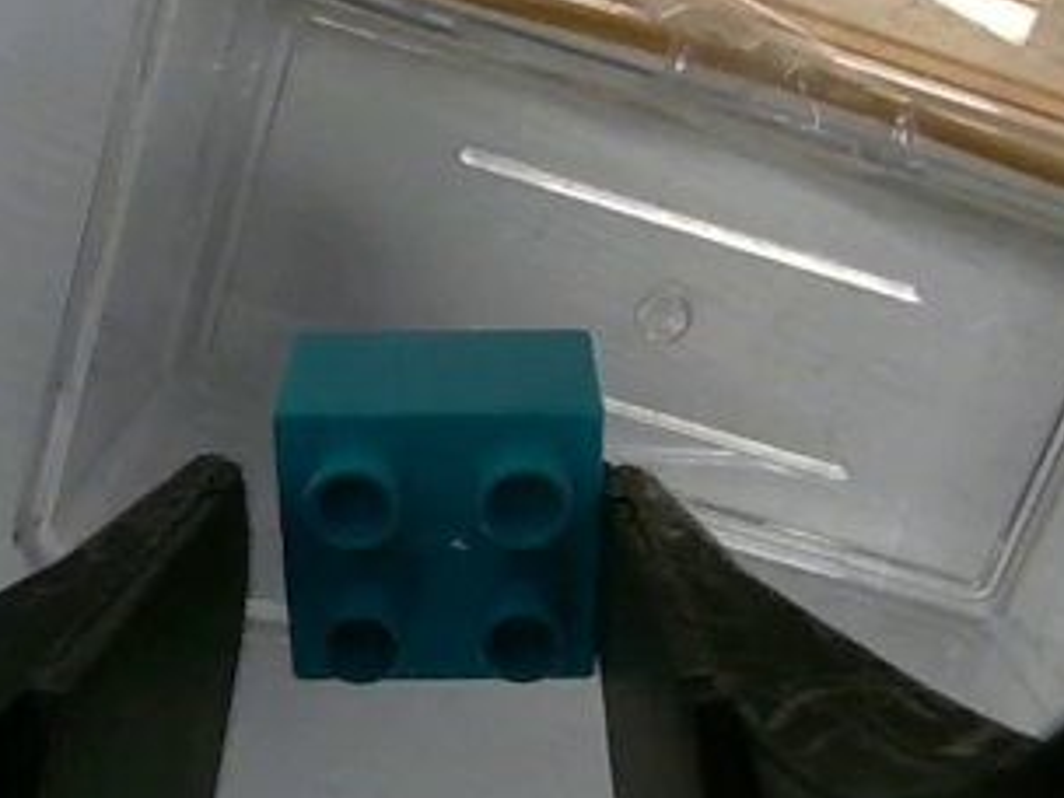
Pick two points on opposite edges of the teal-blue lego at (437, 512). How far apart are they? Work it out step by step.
True size ~ 3.6 cm
Opposite edges: (437, 334), (437, 677)
Size in pixels = 677 - 334 = 343 px
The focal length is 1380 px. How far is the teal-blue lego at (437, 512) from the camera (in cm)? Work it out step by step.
Distance = focal length * true size / size in pixels = 1380 * 3.6 / 343 = 14.5 cm
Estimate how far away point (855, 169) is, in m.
0.219
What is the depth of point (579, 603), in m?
0.143
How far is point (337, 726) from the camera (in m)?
0.248
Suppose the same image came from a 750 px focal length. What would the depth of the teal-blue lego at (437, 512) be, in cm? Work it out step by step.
Distance = focal length * true size / size in pixels = 750 * 3.6 / 343 = 7.9 cm
